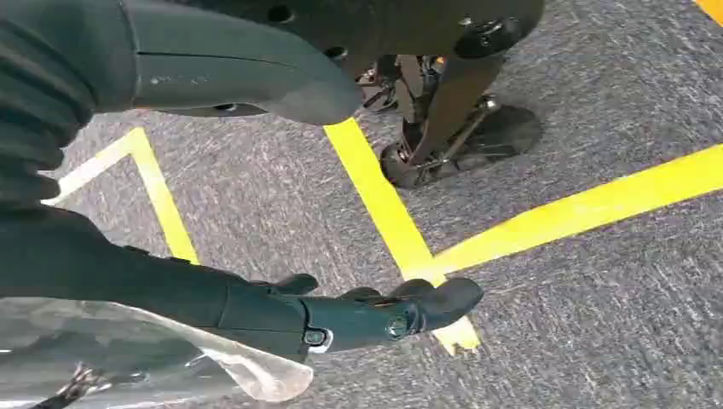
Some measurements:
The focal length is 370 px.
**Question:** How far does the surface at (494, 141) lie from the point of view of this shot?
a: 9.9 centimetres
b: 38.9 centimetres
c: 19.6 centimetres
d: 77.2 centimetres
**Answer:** b

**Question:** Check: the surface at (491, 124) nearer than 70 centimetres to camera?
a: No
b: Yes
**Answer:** b

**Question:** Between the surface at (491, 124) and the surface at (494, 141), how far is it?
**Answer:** 1.8 centimetres

